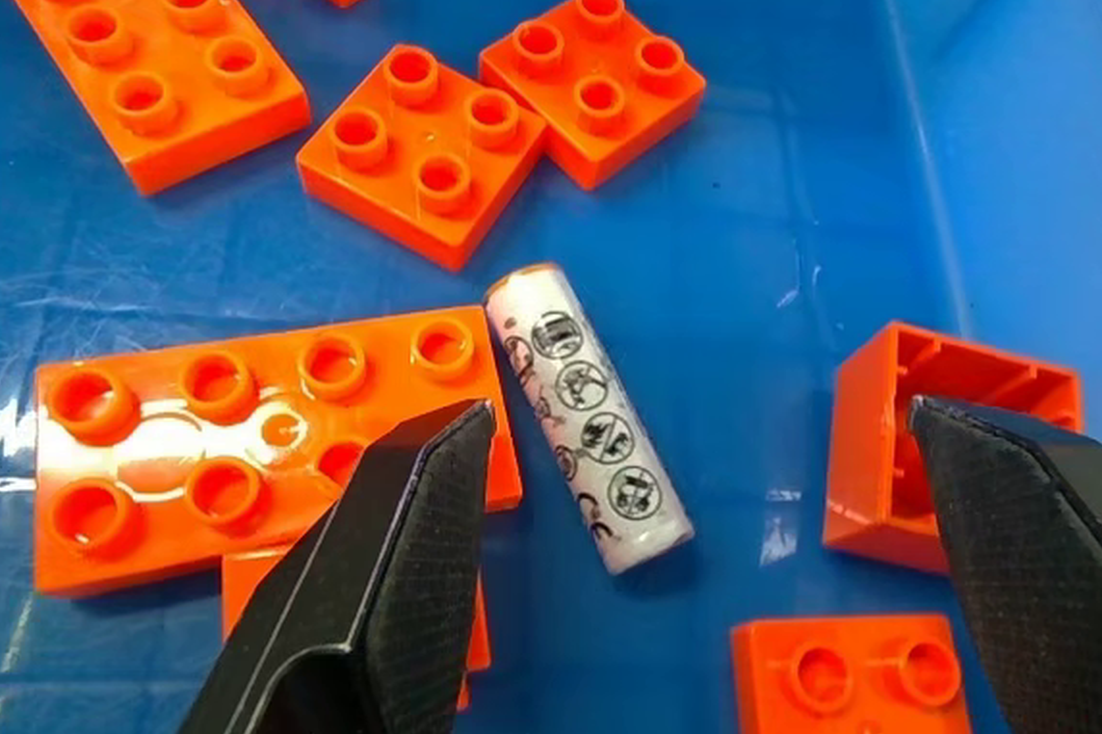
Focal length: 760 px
Planning a pinch grasp on the silver-grey battery: how wide is it in cm?
1.4
How big is the silver-grey battery along its longest side in cm?
5.3
Looking at this photo, what's the depth of the silver-grey battery in cm?
12.2
